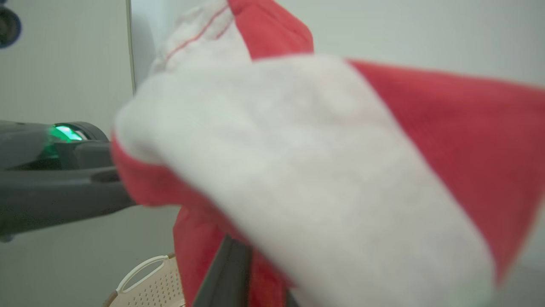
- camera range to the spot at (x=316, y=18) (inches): 20.5
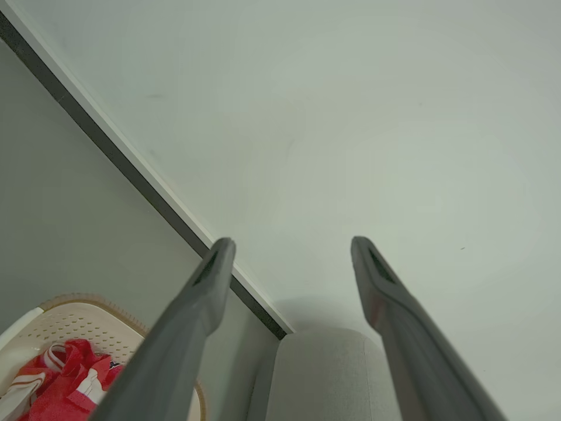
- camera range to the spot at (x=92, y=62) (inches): 21.5
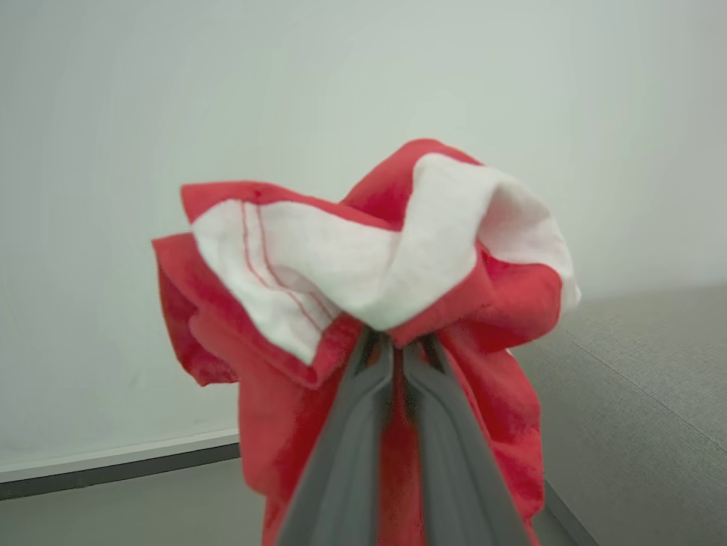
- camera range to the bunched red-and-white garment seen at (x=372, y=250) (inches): 3.6
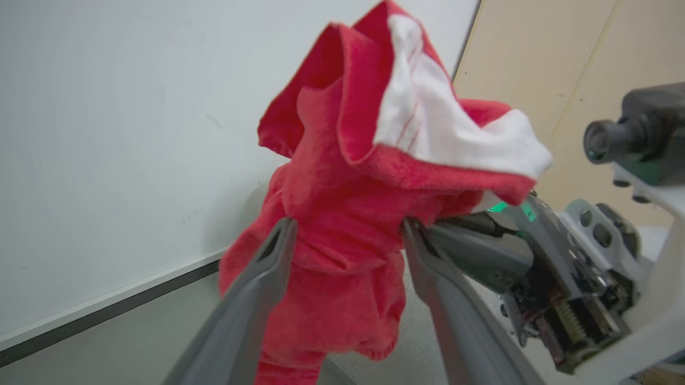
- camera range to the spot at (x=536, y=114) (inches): 48.7
